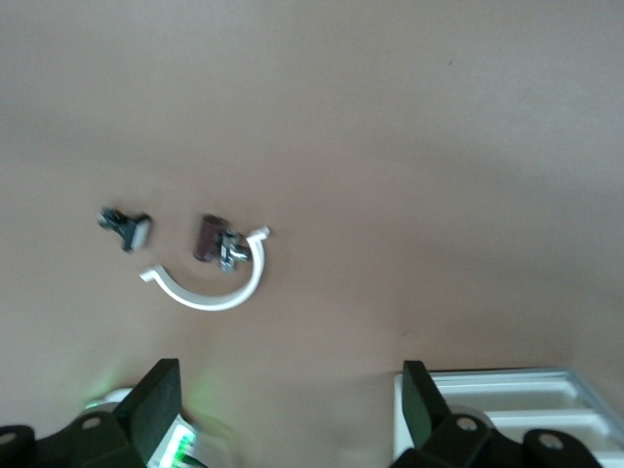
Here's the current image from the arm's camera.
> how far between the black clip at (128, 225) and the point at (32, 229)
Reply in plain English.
It comes to 16 centimetres.
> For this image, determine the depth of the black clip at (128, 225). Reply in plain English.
Estimated at 51 centimetres.
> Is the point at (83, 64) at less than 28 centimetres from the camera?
no
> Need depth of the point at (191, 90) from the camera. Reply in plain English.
About 46 centimetres.
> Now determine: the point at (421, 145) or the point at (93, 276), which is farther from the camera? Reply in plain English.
I think the point at (93, 276).
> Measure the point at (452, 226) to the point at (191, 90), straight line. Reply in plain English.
Roughly 38 centimetres.
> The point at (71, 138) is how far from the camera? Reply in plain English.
The point at (71, 138) sits about 49 centimetres away.
